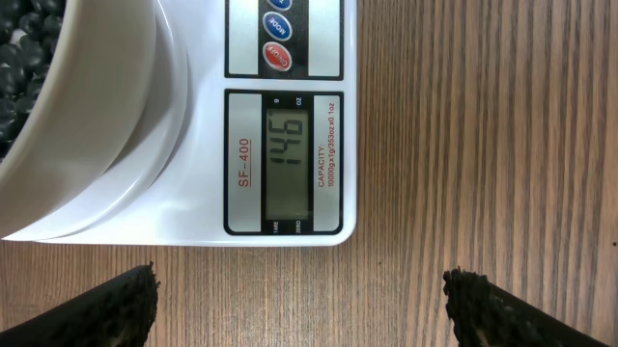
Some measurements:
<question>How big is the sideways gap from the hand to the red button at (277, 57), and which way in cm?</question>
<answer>1.5 left</answer>
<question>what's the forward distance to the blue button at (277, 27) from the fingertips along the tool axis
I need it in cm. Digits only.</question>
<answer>9.2</answer>
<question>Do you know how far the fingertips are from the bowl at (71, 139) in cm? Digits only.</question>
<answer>7.5</answer>
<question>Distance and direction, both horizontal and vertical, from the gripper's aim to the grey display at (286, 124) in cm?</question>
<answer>1.1 left, then 2.8 up</answer>
